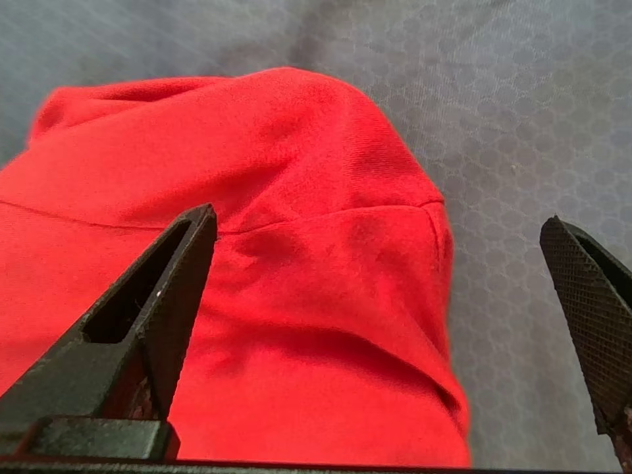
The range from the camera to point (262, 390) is 0.137 m.
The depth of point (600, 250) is 0.090 m.
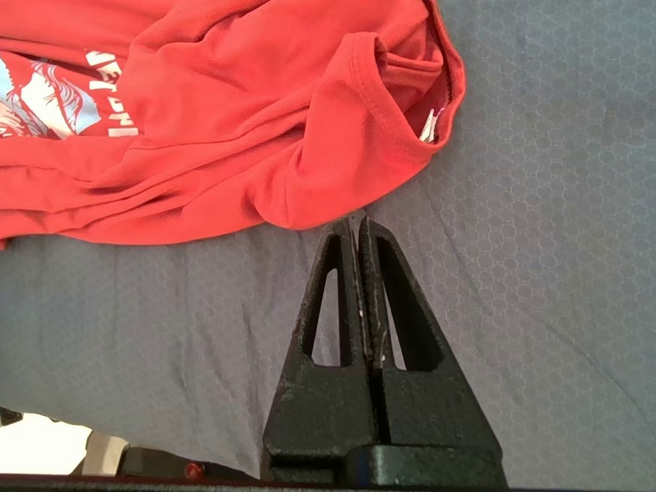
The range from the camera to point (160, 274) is 0.296 m.
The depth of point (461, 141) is 0.246 m.
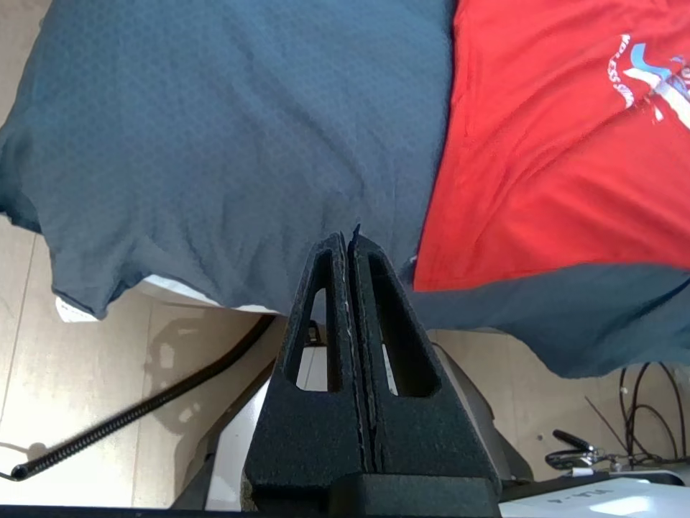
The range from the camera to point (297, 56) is 0.345 m.
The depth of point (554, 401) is 1.128 m.
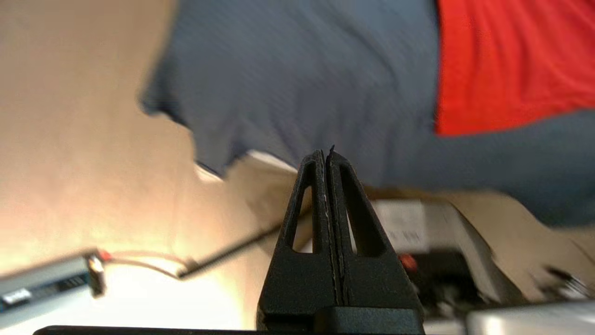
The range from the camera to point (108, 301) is 0.730 m.
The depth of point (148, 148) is 0.822 m.
